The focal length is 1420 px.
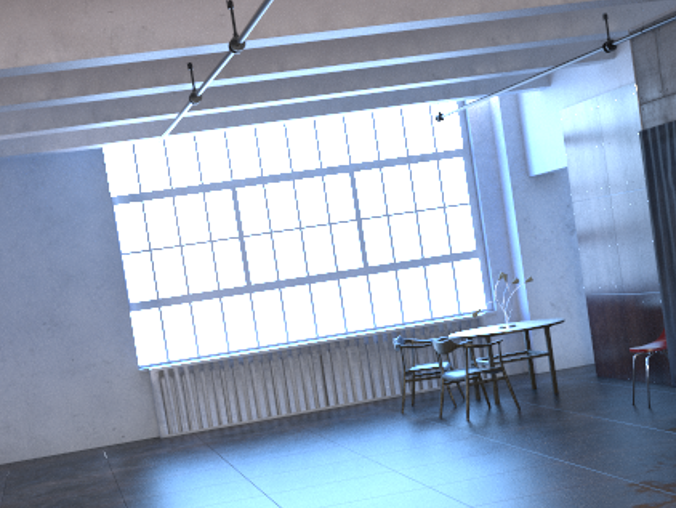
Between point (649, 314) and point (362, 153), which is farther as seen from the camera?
point (362, 153)

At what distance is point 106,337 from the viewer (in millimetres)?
17383

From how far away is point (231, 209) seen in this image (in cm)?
1786

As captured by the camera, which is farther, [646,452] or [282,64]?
[282,64]

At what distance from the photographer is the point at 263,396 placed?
1751 centimetres

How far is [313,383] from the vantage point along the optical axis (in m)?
17.7

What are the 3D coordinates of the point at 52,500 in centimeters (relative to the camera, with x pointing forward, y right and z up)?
(1318, -267, -230)

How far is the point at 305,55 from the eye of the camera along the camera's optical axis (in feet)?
40.5

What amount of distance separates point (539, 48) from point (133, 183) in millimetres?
5511

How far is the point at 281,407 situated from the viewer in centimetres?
1755

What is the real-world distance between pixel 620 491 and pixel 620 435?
8.24ft

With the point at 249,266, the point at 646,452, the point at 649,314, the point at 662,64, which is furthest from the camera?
the point at 249,266

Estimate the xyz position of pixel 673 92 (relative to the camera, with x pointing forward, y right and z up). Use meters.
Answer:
(11.47, 2.69, 1.29)

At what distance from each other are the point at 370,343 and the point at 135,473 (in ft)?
14.6

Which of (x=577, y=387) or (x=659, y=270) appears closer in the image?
(x=659, y=270)

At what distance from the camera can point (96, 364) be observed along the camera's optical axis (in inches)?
683

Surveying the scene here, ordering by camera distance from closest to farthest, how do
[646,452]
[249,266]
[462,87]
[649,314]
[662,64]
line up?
[646,452] → [662,64] → [649,314] → [462,87] → [249,266]

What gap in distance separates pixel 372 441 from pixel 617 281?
11.9 feet

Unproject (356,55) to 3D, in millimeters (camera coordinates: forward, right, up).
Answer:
(12430, 160, 1704)

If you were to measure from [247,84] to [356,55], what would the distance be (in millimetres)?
2097

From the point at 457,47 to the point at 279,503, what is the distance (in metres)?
4.36

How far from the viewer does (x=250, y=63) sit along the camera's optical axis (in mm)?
12240

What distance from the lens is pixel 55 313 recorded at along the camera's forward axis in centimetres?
1727
